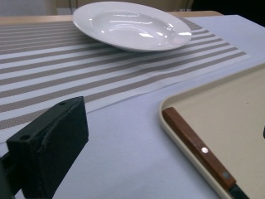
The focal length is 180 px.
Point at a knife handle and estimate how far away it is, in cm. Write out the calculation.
Pixel: (194, 144)
Edge pixels: (165, 109), (230, 186)
Span in pixels = √((230 − 165)² + (186 − 109)²) = 101 px
Actual span ≈ 9.6 cm
Distance = focal length × actual span / span in pixels = 180 × 9.6 / 101 = 17.1 cm
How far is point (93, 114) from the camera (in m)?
0.196
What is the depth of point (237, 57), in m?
0.382
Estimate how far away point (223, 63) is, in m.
0.348
